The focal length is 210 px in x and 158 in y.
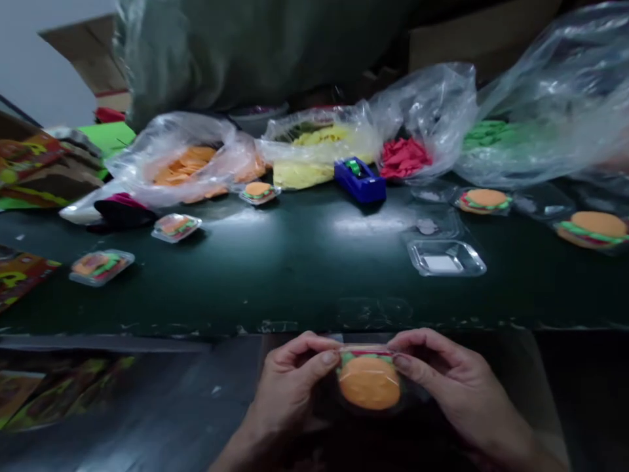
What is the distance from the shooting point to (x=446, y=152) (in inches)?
17.58

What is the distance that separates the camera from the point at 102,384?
2.690ft

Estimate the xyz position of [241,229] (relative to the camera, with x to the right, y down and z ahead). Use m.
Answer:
(-0.160, -0.018, 0.452)

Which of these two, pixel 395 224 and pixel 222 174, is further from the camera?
pixel 222 174

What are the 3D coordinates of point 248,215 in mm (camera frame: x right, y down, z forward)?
(-156, -64, 493)

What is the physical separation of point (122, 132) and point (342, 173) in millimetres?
1995

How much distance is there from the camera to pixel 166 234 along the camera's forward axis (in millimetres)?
422

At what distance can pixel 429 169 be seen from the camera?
18.35 inches

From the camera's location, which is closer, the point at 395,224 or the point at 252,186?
the point at 395,224

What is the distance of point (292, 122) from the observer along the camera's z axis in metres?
0.60

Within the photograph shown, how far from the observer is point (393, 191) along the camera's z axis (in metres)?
0.51

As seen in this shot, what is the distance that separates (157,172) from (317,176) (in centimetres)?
49.3

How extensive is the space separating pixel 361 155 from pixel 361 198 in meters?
0.23

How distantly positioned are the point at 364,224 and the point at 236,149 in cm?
45.5

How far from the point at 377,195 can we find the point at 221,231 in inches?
13.70

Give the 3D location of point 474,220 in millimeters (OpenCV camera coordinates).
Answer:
(311, -41, 409)

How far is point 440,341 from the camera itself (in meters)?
0.20

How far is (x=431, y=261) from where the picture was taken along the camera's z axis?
0.33 m

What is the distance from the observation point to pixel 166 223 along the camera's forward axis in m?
0.42

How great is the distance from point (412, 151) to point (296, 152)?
0.963 ft
